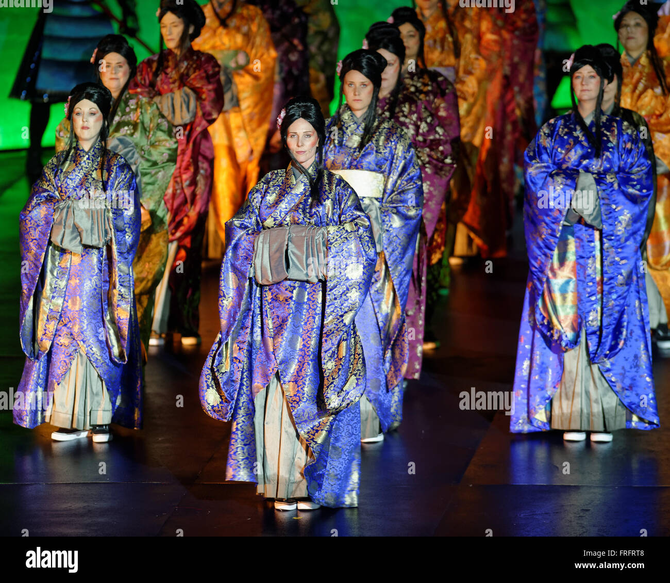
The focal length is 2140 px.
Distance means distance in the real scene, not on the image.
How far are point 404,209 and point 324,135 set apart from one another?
7.40 feet

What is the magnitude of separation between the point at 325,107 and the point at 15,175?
3.29m

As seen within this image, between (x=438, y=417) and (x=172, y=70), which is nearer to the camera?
(x=438, y=417)

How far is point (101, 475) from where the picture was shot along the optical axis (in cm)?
966

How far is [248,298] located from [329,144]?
2.42 meters

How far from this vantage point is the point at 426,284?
14675 millimetres

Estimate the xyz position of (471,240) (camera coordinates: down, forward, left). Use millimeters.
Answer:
(-509, 21232, -1359)

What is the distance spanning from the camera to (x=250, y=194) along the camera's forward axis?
28.7ft

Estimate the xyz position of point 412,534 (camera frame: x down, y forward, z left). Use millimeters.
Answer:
(936, 8233, -299)

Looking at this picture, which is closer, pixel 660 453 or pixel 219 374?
pixel 219 374

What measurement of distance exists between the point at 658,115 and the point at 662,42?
95 cm

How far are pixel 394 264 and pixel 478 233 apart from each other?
946 centimetres

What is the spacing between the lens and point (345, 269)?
847 centimetres

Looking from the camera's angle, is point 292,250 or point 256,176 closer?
point 292,250

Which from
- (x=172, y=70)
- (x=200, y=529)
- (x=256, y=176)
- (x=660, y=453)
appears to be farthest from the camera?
(x=256, y=176)

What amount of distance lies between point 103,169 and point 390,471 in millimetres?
2158

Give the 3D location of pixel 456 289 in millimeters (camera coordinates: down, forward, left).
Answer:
(-20, 18372, -1043)

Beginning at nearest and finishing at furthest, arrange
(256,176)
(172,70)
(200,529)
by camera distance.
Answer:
(200,529), (172,70), (256,176)

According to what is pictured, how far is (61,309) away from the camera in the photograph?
1056cm

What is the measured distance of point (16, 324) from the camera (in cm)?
1570

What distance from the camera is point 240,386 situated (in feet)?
28.4

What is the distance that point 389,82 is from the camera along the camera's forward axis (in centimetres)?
1199

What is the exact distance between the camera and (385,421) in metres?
10.8
